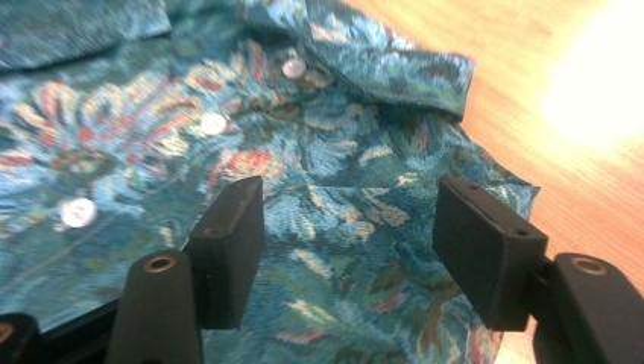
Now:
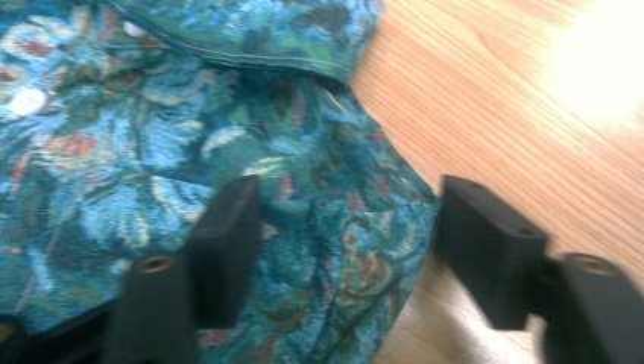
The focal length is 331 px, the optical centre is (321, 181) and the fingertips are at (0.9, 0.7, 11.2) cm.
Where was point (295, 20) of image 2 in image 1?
[420, 72]
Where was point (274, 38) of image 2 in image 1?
[411, 84]
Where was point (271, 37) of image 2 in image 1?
[408, 83]
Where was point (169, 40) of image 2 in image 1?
[346, 81]
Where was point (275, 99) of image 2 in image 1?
[403, 128]
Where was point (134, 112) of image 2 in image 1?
[300, 135]
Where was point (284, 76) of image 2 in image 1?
[409, 112]
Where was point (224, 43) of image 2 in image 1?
[377, 86]
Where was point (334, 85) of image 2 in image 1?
[452, 120]
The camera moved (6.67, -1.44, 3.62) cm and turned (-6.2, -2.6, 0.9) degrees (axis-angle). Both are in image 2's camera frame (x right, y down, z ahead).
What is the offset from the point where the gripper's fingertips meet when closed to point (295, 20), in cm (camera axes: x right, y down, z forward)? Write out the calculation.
In image 1: (420, 72)
Lens distortion: small
With the camera's turn undone = (420, 72) rotated by (6.2, 2.6, -0.9) degrees = (439, 27)
Disparity in x = 439 − 295 = 144 px
Pixels from centre = 439 − 321 = 118 px
Depth = (focal length × move right − pixels from centre × move ahead) / disparity = (331 × 6.67 − 118 × 3.62) / 144 = (2207.77 − 427.16) / 144 = 1780.61 / 144 = 12.4 cm
Right of the camera = (x − centre x) × depth / focal length = (295 − 321) × 12.4 / 331 = -1.0 cm
Down from the camera = (y − centre y) × depth / focal length = (20 − 181) × 12.4 / 331 = -6.0 cm
From the fingertips = (right, down, depth) − fingertips = (-1.0, -6.0, 12.4) − (0.9, 0.7, 11.2) = (-1.9, -6.7, 1.2) cm
Would closing now pinch that exact spot? no
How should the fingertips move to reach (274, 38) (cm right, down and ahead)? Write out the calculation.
In image 1: (411, 84)
Lens distortion: small
With the camera's turn undone = (411, 84) rotated by (6.2, 2.6, -0.9) degrees = (429, 40)
Disparity in x = 429 − 274 = 155 px
Pixels from centre = 429 − 321 = 108 px
Depth = (focal length × move right − pixels from centre × move ahead) / disparity = (331 × 6.67 − 108 × 3.62) / 155 = (2207.77 − 390.96) / 155 = 1816.81 / 155 = 11.7 cm
Right of the camera = (x − centre x) × depth / focal length = (274 − 321) × 11.7 / 331 = -1.7 cm
Down from the camera = (y − centre y) × depth / focal length = (38 − 181) × 11.7 / 331 = -5.1 cm
From the fingertips = (right, down, depth) − fingertips = (-1.7, -5.1, 11.7) − (0.9, 0.7, 11.2) = (-2.6, -5.8, 0.5) cm
Would closing now pinch that exact spot? no
